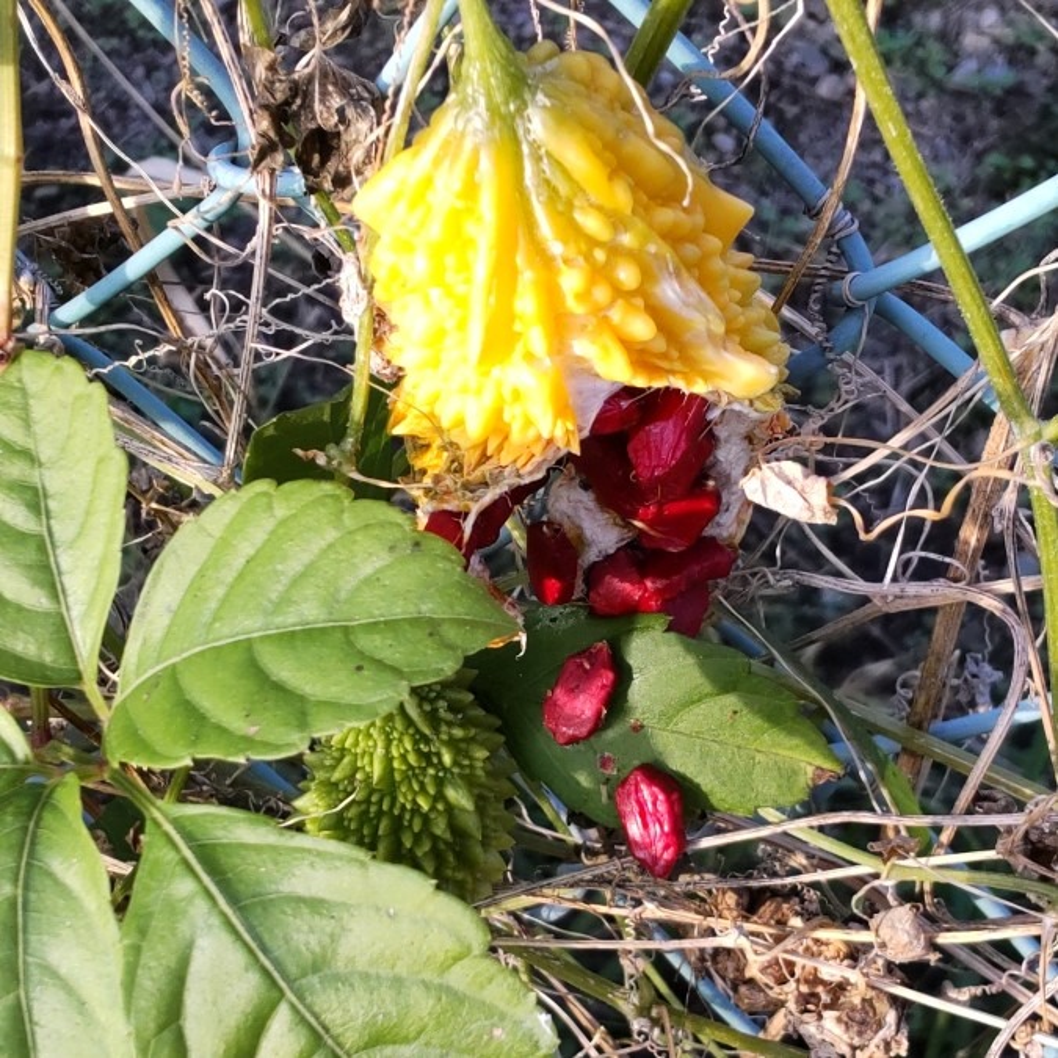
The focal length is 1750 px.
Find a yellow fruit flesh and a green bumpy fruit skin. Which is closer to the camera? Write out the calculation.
Yellow fruit flesh: pixel (554, 268), depth ≈ 25.2 cm
Green bumpy fruit skin: pixel (419, 789), depth ≈ 29.1 cm
Depths: 25.2 < 29.1
Answer: yellow fruit flesh
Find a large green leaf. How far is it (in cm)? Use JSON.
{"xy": [289, 626], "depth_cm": 27.4}
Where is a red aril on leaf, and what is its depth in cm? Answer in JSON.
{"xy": [652, 818], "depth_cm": 29.7}
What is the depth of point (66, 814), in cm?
27.5
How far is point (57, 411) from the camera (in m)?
0.29
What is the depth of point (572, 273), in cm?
25.1
